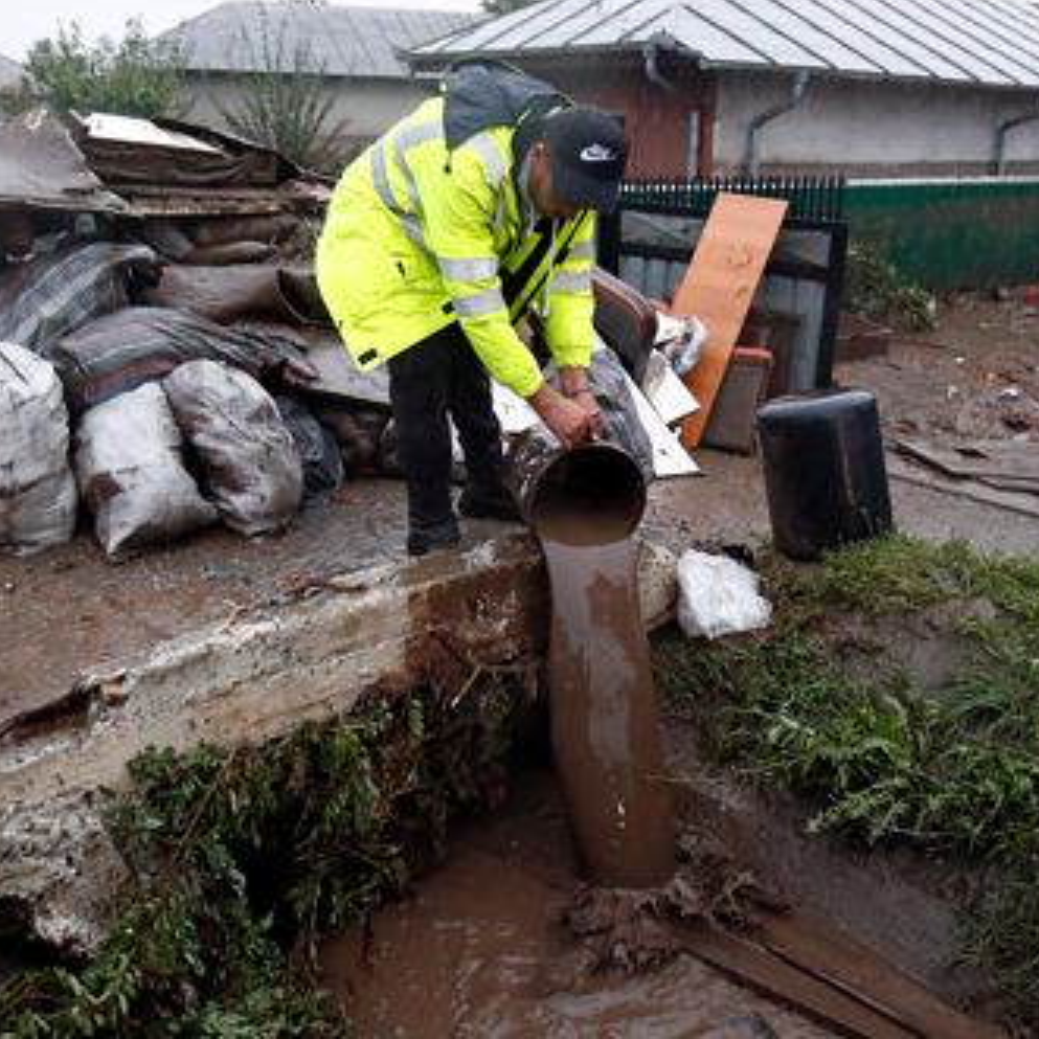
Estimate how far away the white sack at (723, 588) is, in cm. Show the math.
Opposite edges: (676, 608), (772, 608)
Physical size ≈ 32.8 cm
Apparent size = 772 - 676 = 96 px
Focal length ≈ 1060 px
Distance from the camera = focal length · physical size / apparent size = 1060 · 32.8 / 96 = 362.2 cm
